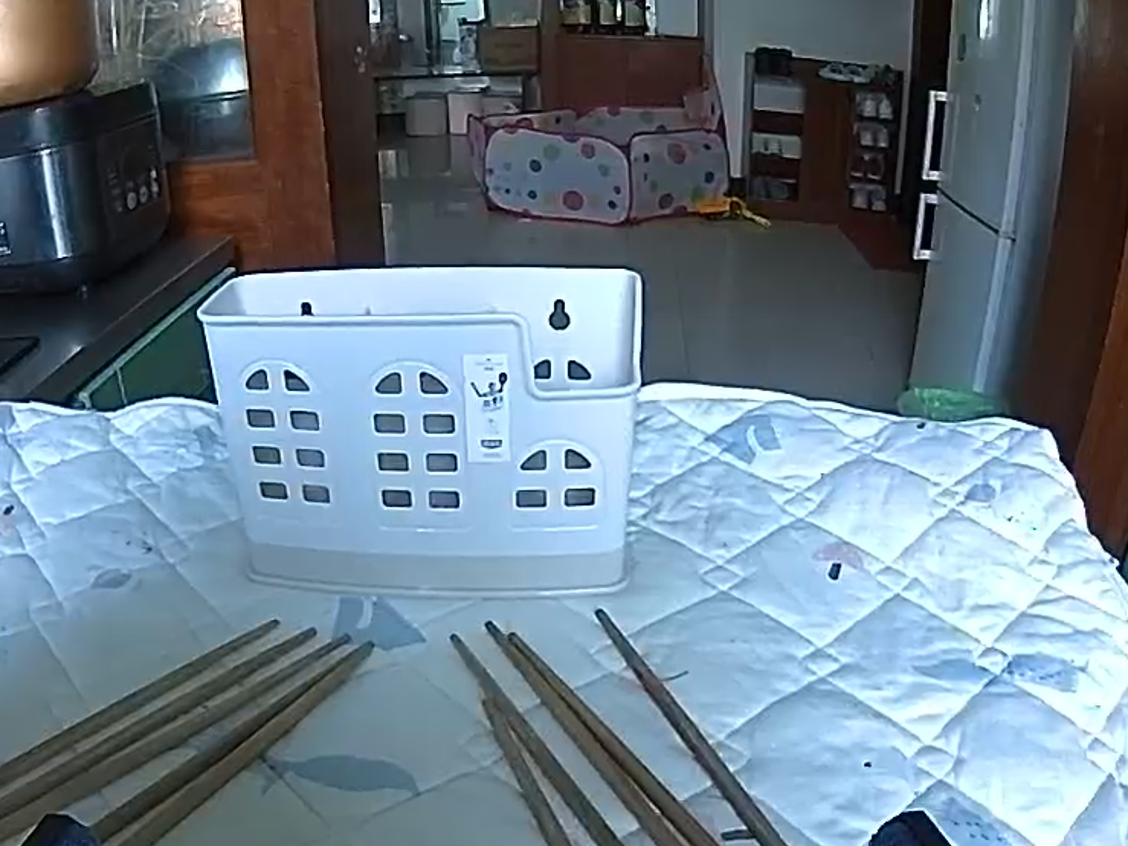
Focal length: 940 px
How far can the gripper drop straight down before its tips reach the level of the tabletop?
17.0 cm
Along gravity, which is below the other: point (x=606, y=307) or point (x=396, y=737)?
point (x=396, y=737)
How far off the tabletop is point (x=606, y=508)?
4.4 cm
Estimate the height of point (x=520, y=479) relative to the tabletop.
6.1 cm
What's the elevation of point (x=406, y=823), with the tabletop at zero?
0.0 cm
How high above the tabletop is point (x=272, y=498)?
4.6 cm
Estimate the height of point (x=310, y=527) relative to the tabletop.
3.2 cm
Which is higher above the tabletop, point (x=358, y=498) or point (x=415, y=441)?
point (x=415, y=441)
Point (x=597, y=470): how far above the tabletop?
6.4 cm
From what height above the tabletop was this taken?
27.4 cm
